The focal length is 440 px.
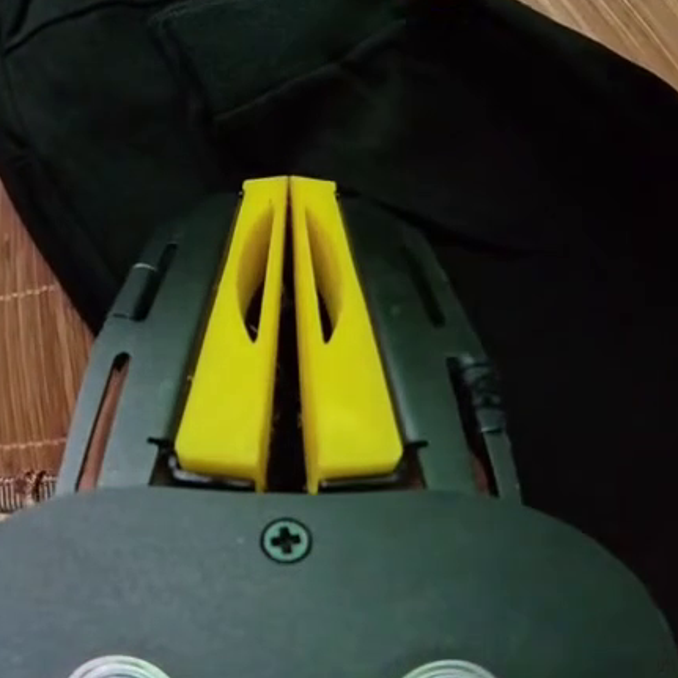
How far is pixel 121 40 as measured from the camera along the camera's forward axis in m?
0.169

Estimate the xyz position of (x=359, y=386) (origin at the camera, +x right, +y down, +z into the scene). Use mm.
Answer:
(4, 8, 80)

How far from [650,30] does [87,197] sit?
1.443ft

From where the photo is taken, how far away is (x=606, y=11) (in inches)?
10.29

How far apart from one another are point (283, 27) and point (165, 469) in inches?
8.25

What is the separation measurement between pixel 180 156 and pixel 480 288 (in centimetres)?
14.3

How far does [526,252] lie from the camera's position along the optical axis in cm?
18.7

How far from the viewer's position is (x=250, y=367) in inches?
3.09

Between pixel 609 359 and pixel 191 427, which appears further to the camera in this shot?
pixel 609 359

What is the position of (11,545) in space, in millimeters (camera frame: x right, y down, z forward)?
(-42, 32, 49)

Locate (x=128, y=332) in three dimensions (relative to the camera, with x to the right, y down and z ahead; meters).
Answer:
(-0.039, 0.000, 0.079)

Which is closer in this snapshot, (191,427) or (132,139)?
(191,427)

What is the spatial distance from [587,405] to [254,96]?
20.2cm

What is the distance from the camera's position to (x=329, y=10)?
0.606ft

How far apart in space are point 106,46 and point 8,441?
201mm

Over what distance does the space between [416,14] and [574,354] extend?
0.184 m

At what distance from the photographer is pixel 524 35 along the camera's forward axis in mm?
191

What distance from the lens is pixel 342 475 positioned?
0.072 meters

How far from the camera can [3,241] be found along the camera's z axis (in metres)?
0.183

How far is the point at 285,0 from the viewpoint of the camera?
0.185 metres

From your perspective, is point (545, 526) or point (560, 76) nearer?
point (545, 526)
